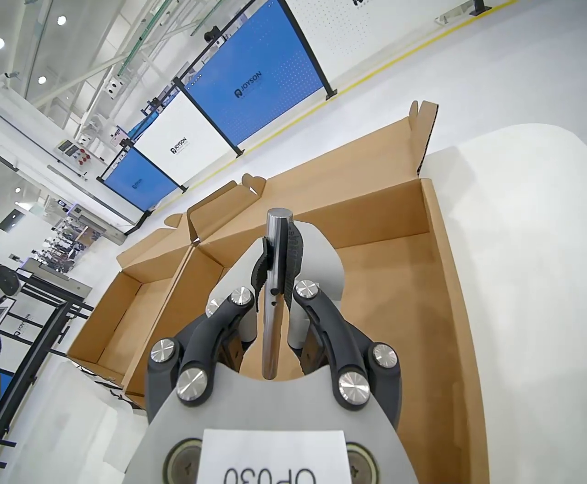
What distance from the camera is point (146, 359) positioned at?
0.275m

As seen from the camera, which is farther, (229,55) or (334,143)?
(229,55)

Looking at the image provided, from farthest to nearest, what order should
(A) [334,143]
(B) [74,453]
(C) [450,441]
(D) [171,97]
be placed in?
(D) [171,97] → (A) [334,143] → (B) [74,453] → (C) [450,441]

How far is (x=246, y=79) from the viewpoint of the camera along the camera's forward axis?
2.419m

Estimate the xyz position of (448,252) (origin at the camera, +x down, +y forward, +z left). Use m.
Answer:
(0.010, 0.131, -0.105)

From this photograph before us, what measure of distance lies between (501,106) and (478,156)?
4.309 ft

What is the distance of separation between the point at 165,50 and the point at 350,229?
522.3 cm

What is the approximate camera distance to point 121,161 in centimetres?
331.2

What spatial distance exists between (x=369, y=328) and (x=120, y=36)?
579.6 centimetres

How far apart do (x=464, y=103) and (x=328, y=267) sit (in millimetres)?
1656

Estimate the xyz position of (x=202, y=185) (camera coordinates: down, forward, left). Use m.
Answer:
(-0.757, 3.302, 1.127)

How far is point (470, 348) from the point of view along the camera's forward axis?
0.101 m

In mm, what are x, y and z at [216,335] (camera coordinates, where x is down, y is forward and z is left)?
(32, 72, 20)

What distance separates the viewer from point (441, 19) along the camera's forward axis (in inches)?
68.54

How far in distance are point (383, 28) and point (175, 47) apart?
3560 mm

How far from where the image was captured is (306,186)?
345mm

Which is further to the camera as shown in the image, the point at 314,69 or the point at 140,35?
the point at 140,35

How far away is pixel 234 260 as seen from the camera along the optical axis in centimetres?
36.1

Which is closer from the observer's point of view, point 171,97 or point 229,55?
point 229,55

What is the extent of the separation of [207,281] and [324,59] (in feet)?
8.882

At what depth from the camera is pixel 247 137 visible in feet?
9.676

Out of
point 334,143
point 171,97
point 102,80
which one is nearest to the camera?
point 334,143

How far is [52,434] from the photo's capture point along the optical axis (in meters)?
0.419
